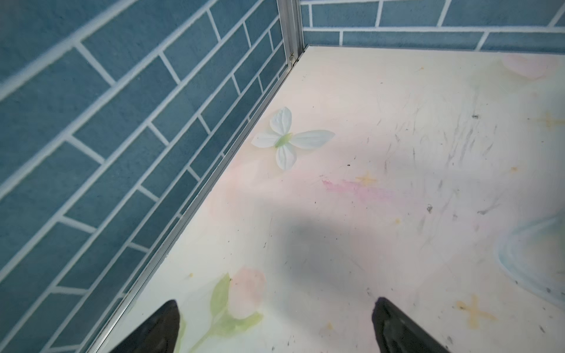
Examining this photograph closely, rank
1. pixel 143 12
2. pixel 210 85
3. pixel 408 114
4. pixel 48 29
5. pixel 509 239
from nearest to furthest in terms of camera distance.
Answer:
pixel 48 29
pixel 509 239
pixel 143 12
pixel 408 114
pixel 210 85

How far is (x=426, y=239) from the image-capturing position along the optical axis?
0.189 metres

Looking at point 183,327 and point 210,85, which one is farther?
point 210,85

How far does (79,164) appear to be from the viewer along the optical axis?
0.190 m

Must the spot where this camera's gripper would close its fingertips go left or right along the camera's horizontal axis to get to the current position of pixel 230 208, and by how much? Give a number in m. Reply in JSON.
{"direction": "left", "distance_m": 0.057}

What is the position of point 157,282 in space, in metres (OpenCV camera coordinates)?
(-0.137, 0.099, 0.232)

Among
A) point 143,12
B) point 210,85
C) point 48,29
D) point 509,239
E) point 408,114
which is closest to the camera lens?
point 48,29

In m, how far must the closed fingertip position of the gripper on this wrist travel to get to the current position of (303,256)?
0.118

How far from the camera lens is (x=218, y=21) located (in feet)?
0.901

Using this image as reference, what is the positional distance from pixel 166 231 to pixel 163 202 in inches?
1.90

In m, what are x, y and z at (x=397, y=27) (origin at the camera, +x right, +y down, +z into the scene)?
(0.207, -0.261, 0.337)

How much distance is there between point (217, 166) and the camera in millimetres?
356

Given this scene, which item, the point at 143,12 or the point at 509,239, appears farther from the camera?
the point at 143,12

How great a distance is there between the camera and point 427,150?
231 millimetres

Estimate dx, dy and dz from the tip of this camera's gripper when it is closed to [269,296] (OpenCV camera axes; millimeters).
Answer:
(-4, 46, 102)

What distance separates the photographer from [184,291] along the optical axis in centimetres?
21.9

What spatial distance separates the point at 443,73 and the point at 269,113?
0.839 ft

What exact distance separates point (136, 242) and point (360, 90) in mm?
382

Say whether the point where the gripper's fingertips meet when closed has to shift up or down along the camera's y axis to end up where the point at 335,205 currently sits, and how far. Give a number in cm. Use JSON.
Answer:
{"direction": "up", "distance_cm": 3.6}

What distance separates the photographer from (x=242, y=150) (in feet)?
0.992

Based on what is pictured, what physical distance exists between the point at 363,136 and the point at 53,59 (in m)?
0.312

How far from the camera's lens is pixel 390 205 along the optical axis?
21.1 cm

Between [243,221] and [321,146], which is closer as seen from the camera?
[243,221]

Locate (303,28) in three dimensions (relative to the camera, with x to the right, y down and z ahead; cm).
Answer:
(6.0, -31.7, 41.3)

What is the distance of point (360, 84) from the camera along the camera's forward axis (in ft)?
1.014

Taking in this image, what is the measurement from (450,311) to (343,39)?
1.434 feet

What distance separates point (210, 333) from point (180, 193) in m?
0.191
